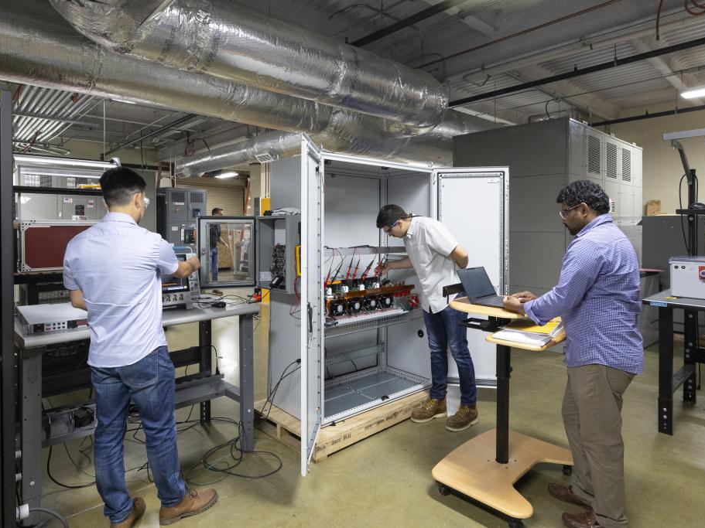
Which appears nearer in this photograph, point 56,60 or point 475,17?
point 56,60

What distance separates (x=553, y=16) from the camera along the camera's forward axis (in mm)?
3415

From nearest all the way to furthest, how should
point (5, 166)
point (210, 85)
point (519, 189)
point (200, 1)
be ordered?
point (5, 166) → point (200, 1) → point (210, 85) → point (519, 189)

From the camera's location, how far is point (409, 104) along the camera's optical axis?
11.7 feet

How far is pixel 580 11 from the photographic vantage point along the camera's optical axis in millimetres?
3315

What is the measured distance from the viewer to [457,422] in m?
2.86

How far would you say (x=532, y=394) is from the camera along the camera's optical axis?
3.49 metres

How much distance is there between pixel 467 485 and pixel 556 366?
8.49 feet

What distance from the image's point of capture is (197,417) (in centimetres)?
322

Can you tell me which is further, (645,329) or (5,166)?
(645,329)

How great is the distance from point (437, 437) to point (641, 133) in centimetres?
718

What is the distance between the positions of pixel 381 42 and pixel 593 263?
11.3 ft

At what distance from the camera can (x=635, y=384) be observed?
3.71 m

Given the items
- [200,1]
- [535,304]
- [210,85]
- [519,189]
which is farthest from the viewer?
[519,189]

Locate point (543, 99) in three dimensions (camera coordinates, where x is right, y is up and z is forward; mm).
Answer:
(2892, 2493, 6540)

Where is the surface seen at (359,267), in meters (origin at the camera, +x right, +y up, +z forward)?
(0.06, -0.02, 3.53)

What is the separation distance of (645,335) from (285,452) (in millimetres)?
4414

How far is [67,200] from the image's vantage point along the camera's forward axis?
5614mm

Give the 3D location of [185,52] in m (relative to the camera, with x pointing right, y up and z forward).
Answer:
(-0.92, 1.17, 2.41)

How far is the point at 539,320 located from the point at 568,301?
0.49ft

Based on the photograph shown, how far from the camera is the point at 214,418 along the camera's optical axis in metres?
3.15

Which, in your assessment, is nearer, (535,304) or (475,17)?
(535,304)

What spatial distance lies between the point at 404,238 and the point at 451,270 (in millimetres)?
383
